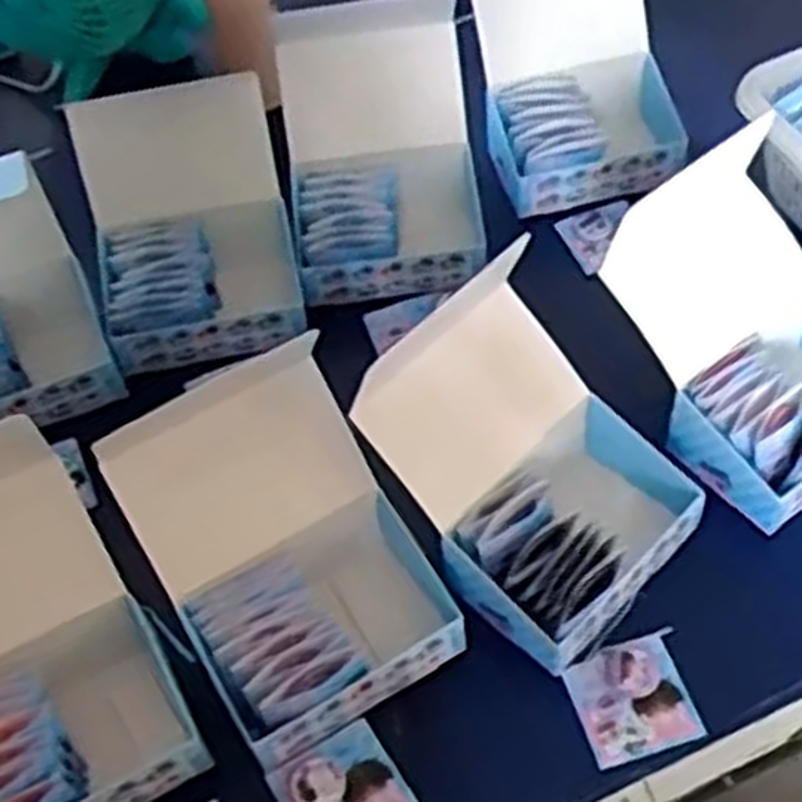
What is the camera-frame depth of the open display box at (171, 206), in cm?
80.7
